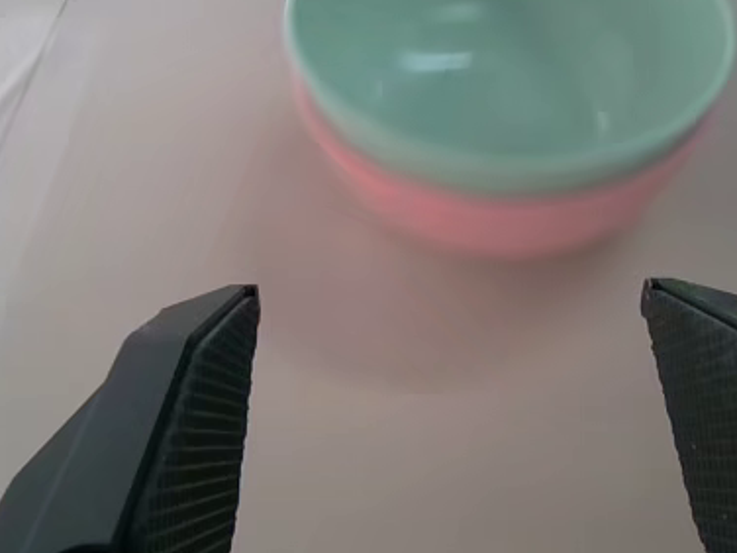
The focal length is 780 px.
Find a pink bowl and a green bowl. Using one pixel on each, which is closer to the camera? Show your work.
Pink bowl: pixel (500, 210), depth ≈ 21.1 cm
Green bowl: pixel (510, 40), depth ≈ 30.0 cm
Depths: 21.1 < 30.0
Closer to the camera: pink bowl
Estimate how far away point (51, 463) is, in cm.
6.5
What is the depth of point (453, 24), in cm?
30.3
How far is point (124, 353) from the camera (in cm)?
7.7
